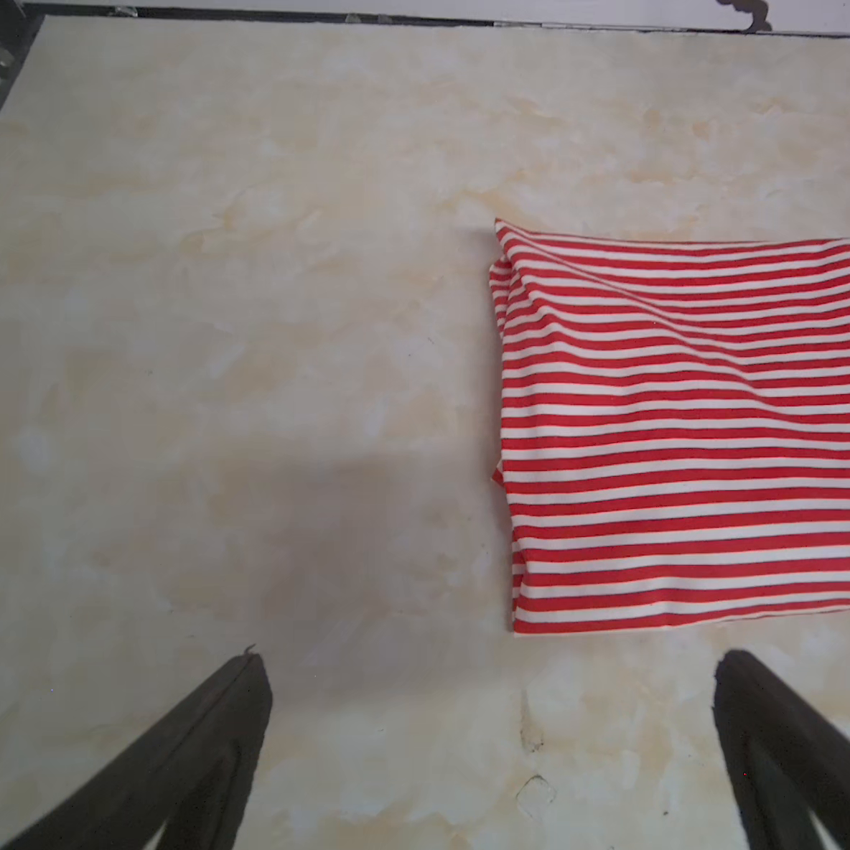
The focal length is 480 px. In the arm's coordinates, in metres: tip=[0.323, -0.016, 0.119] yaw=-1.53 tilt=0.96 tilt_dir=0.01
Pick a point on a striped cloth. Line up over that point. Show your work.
Striped cloth: at (724, 477)
Where the gripper would land: (464, 693)
Error right in the image ≈ 0.119 m
Error up in the image ≈ 0.082 m
Image right, in the arm's axes = (cos(yaw), sin(yaw)) = (cos(-1.53), sin(-1.53)) = (0.041, -0.999)
Image up, in the arm's axes = (-sin(yaw), cos(yaw)) = (0.999, 0.041)
Move = error right * image right + error up * image up = 0.119 * (0.041, -0.999) + 0.082 * (0.999, 0.041) = (0.087, -0.116) m
Goal = tip + move = (0.323, -0.016) + (0.087, -0.116) = (0.410, -0.132) m
Length of the move = sqrt(0.087^2 + (-0.116)^2) = 0.145 m
Lined up before moving (within 0.02 m)? 0.145 >= 0.02, so no
